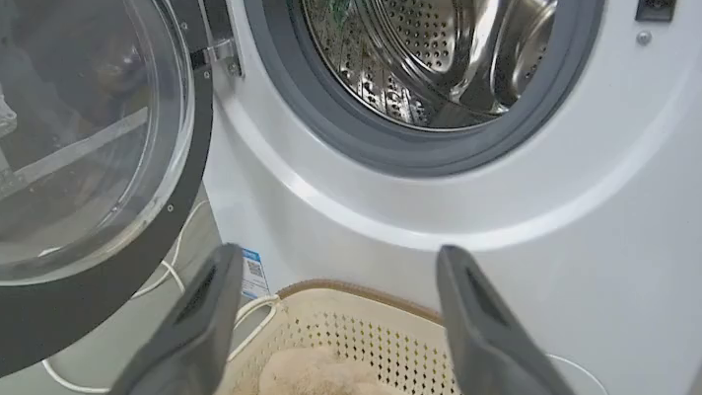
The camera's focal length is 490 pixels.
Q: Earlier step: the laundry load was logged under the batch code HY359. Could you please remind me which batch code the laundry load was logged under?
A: The laundry load was logged under batch code HY359.
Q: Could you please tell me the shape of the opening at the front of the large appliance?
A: Round, like a circle
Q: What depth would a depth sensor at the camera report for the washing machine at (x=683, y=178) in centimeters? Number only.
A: 35.7
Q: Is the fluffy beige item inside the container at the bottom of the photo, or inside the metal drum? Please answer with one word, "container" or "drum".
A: Container
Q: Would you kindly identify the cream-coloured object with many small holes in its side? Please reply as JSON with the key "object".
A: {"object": "laundry basket"}
